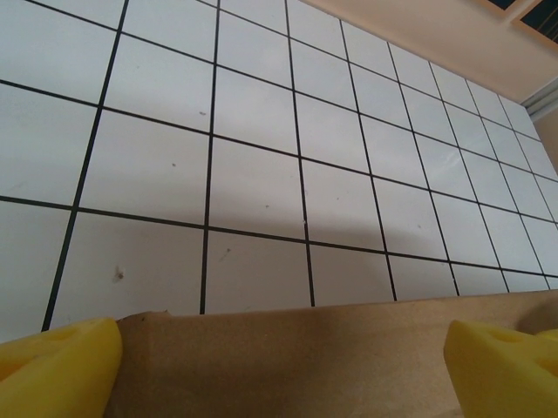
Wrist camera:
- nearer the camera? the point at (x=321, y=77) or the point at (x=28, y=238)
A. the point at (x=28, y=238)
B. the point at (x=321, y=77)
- A
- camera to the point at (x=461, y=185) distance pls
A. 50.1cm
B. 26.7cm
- A
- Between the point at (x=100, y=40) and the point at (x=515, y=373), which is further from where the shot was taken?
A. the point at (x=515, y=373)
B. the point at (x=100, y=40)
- B
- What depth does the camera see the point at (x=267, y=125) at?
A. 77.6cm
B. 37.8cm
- B
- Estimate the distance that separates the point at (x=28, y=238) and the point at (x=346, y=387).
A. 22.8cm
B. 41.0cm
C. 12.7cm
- A
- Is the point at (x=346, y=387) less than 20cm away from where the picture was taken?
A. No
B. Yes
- B
